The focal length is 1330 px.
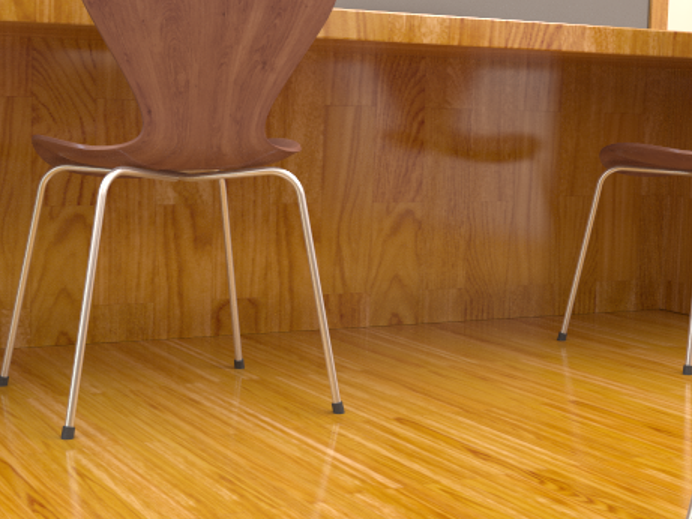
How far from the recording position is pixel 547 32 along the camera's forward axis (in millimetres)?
2329

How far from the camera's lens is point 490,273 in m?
2.88

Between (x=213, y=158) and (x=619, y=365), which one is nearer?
(x=213, y=158)

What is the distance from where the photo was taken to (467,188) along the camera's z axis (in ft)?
9.27

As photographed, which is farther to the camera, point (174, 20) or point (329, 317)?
point (329, 317)

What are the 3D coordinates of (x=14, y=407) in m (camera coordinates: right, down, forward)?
(-0.48, 0.22, 1.94)

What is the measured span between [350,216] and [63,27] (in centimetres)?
86

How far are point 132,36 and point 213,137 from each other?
185mm

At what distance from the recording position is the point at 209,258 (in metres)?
2.56

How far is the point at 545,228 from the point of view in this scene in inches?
115

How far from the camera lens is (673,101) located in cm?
305

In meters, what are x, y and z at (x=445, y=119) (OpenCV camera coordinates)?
(0.21, -0.29, 2.78)

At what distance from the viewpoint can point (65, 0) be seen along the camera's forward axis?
6.30 feet

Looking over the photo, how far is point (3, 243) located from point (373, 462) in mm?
976

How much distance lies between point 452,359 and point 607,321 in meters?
0.62

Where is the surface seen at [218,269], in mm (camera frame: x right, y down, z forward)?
(-247, 19, 2572)

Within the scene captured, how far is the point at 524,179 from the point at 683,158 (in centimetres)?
55

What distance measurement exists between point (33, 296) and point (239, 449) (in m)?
0.81

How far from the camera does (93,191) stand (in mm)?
2437

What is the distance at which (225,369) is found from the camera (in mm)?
2262

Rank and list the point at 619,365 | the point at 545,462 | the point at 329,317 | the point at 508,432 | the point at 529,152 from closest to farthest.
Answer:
the point at 545,462 < the point at 508,432 < the point at 619,365 < the point at 329,317 < the point at 529,152

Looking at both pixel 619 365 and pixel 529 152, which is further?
pixel 529 152

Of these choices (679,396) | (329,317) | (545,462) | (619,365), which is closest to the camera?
(545,462)
